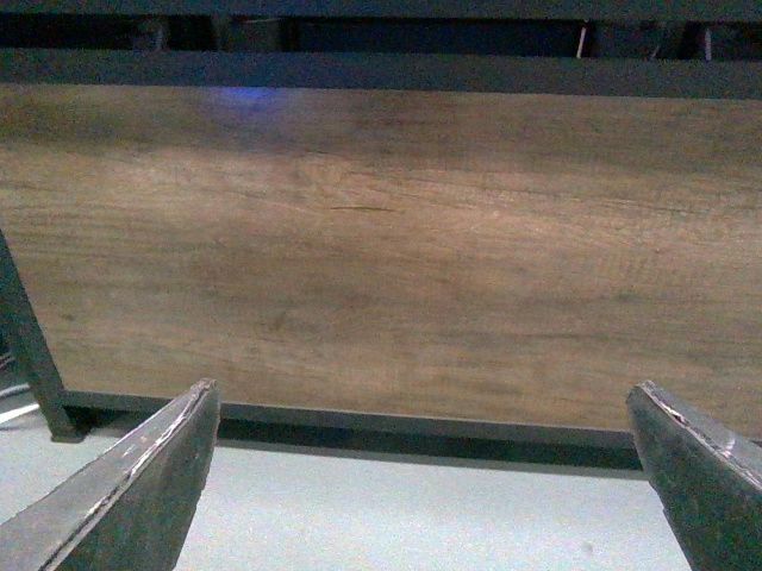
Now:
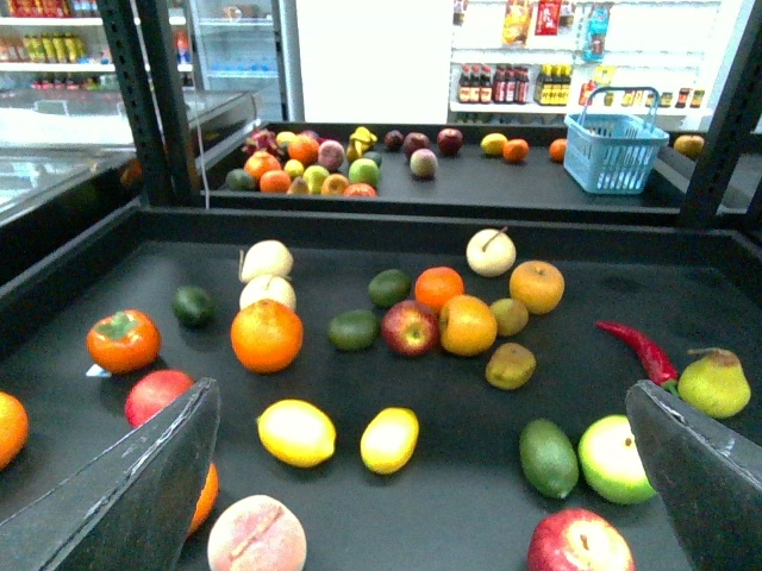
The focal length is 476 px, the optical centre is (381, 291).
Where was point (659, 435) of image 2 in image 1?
on the gripper
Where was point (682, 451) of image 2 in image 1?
on the gripper
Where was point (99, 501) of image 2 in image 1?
on the gripper
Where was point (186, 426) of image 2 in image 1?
on the gripper
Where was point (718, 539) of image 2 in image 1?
on the gripper
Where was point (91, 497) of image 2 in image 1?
on the gripper
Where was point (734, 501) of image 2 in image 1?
on the gripper
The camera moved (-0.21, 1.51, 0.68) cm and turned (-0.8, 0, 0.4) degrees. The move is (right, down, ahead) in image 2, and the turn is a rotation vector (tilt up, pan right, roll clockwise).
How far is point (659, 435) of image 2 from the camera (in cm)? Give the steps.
Same point in image 1: it moves with the camera, so can't triangulate
Estimated depth ≈ 8.9 cm
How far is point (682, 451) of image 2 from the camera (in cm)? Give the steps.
Same point in image 1: it moves with the camera, so can't triangulate
Estimated depth ≈ 8.3 cm
